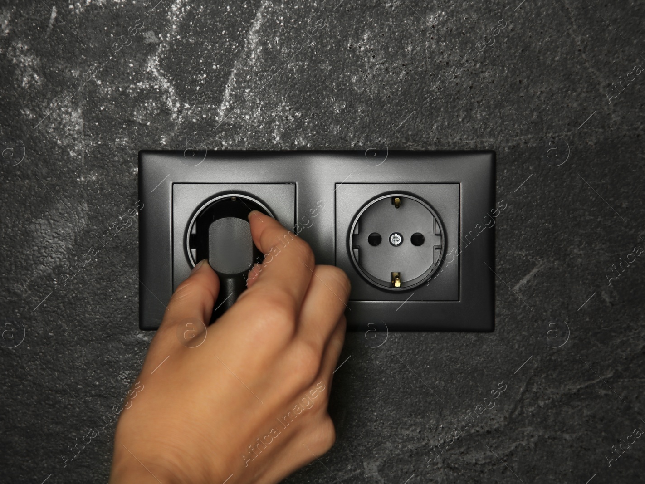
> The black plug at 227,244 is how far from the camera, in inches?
10.1 in
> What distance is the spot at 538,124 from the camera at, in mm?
275 mm
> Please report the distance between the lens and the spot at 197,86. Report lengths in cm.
27.6 cm
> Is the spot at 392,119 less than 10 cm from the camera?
no
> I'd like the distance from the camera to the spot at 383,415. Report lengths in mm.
283 mm
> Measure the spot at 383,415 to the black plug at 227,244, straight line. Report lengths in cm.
10.5 cm
